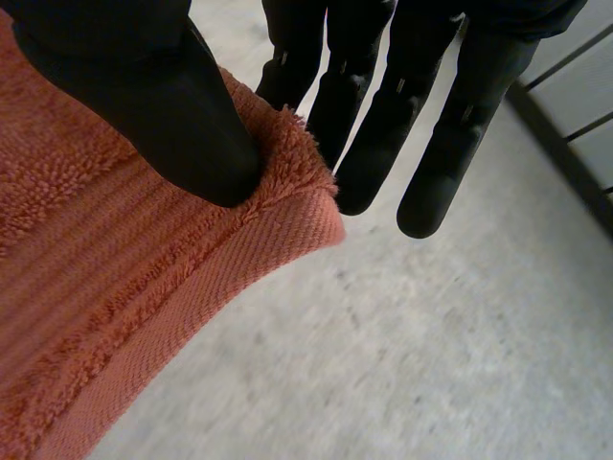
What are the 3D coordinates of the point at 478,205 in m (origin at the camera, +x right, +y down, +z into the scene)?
(0.433, -0.053, 0.929)

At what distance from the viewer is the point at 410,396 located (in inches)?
24.87

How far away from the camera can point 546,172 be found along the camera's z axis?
1154mm

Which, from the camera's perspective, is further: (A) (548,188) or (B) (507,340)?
(A) (548,188)

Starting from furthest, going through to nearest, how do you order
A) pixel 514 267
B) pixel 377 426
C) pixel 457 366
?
1. pixel 514 267
2. pixel 457 366
3. pixel 377 426

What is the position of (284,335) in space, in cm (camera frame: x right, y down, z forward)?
(-2.8, 16.5, 57.1)

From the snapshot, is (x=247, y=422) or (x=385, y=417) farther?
(x=385, y=417)

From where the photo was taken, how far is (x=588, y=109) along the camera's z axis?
45.96 inches

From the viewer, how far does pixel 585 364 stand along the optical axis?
88.7 cm

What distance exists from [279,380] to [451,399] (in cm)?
33.6

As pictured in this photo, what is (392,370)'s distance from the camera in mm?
635

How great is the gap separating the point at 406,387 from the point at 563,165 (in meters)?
1.008

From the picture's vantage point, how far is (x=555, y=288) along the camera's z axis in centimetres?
94.5

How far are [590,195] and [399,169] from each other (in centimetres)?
80.6

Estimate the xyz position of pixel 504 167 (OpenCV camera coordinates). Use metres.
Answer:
(0.565, -0.168, 1.054)

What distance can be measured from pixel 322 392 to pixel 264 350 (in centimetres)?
11.0

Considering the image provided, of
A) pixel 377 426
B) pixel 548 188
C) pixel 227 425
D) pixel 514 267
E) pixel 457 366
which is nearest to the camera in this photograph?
pixel 227 425

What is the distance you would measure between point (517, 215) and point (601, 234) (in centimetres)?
40.4

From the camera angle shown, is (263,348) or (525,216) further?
(525,216)

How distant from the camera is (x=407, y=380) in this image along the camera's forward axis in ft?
2.101

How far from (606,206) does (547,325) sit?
593 millimetres

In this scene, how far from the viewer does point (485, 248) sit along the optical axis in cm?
87.6

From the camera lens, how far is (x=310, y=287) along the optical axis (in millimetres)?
623
